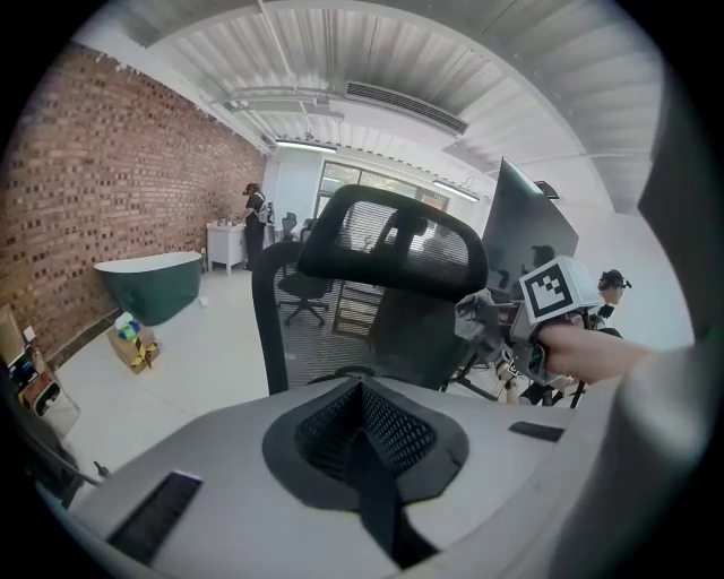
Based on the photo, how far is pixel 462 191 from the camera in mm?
2970

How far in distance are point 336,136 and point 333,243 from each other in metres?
3.84

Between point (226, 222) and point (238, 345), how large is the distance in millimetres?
2513

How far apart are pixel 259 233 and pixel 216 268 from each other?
3.435 ft

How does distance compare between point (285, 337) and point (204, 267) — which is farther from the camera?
point (204, 267)

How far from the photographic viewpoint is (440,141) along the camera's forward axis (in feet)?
5.59

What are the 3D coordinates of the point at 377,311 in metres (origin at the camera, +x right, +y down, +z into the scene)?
(0.030, 0.050, 0.334)

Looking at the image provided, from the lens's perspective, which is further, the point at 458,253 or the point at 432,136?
the point at 432,136

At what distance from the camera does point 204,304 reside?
5.043 ft

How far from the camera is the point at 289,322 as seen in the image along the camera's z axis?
304mm

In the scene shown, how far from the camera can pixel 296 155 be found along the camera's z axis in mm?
3275

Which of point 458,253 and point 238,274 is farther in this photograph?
point 238,274

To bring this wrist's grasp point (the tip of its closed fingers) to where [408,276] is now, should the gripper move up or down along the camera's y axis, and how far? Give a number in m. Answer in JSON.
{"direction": "up", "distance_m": 0.071}

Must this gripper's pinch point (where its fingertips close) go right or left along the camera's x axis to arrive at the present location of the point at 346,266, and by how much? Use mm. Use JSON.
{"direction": "left", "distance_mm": 32}

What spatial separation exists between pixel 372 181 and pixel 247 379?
435.6 cm

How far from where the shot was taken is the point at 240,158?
231.8cm

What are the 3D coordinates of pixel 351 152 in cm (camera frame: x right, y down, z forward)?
(-23.7, -299.9, 322.3)

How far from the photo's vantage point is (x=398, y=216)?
0.862ft

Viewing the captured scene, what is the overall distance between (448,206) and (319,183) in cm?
324.4

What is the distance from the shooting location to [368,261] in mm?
274

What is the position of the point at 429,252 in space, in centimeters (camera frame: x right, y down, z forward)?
(12.0, -6.0, 28.8)

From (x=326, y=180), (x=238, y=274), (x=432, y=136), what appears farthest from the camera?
(x=326, y=180)

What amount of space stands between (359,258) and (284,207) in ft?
13.94

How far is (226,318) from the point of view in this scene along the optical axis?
1.50 metres

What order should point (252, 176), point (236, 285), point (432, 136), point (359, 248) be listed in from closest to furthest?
point (359, 248), point (432, 136), point (236, 285), point (252, 176)

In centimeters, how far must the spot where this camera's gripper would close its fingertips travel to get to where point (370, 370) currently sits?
29.5

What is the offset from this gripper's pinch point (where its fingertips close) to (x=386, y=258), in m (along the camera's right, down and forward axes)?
(0.033, -0.100, 0.169)
